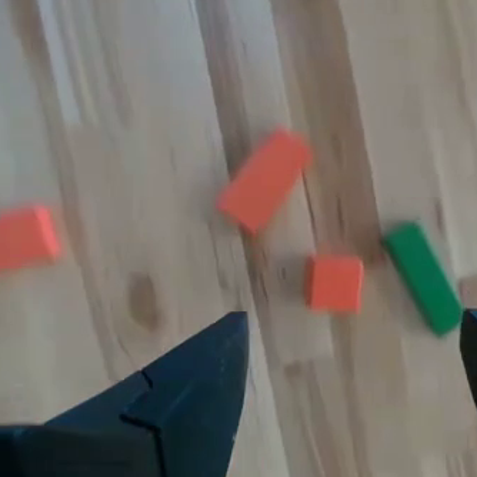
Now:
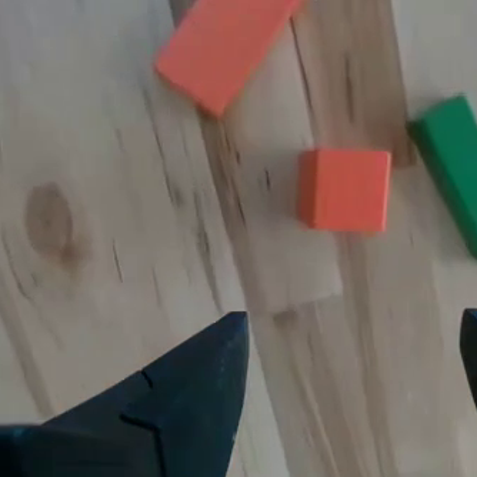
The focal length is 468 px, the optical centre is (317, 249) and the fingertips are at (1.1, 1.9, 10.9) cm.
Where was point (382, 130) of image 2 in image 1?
[362, 243]
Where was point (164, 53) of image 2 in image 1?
[222, 195]
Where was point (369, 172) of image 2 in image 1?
[349, 270]
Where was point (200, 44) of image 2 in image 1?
[246, 190]
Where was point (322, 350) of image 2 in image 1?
[318, 396]
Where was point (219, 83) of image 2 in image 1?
[256, 213]
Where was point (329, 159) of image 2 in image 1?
[321, 261]
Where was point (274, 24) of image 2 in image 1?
[292, 177]
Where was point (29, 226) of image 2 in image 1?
[129, 301]
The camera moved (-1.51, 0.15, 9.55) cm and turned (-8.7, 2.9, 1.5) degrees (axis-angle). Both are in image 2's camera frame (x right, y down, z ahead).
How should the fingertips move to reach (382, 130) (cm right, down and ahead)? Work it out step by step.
Match in image 1: (362, 243)
Lens distortion: small
With the camera's turn undone = (362, 243) rotated by (8.7, -2.9, -1.5) degrees = (337, 170)
Disparity in x = 337 - 382 = -45 px
Pixels from centre = 337 - 317 = 20 px
Depth = (focal length * move right - pixels from centre * move ahead) / disparity = (468 * (-1.51) - 20 * 9.55) / (-45) = (-706.68 - 191) / (-45) = -897.68 / (-45) = 19.9 cm
Right of the camera = (x - centre x) * depth / focal length = (382 - 317) * 19.9 / 468 = 2.8 cm
Down from the camera = (y - centre y) * depth / focal length = (130 - 249) * 19.9 / 468 = -5.1 cm
Offset = (right, down, depth) - fingertips = (2.8, -5.1, 19.9) - (1.1, 1.9, 10.9) = (1.7, -7.0, 9.0) cm
Would closing now pinch that exact spot? no
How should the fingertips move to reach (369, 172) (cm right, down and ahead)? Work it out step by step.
Match in image 1: (349, 270)
Lens distortion: small
With the camera's turn undone = (349, 270) rotated by (8.7, -2.9, -1.5) degrees = (325, 198)
Disparity in x = 325 - 369 = -44 px
Pixels from centre = 325 - 317 = 8 px
Depth = (focal length * move right - pixels from centre * move ahead) / disparity = (468 * (-1.51) - 8 * 9.55) / (-44) = (-706.68 - 76.4) / (-44) = -783.08 / (-44) = 17.8 cm
Right of the camera = (x - centre x) * depth / focal length = (369 - 317) * 17.8 / 468 = 2.0 cm
Down from the camera = (y - centre y) * depth / focal length = (172 - 249) * 17.8 / 468 = -2.9 cm
Offset = (right, down, depth) - fingertips = (2.0, -2.9, 17.8) - (1.1, 1.9, 10.9) = (0.9, -4.8, 6.9) cm
Would closing now pinch that exact spot? no
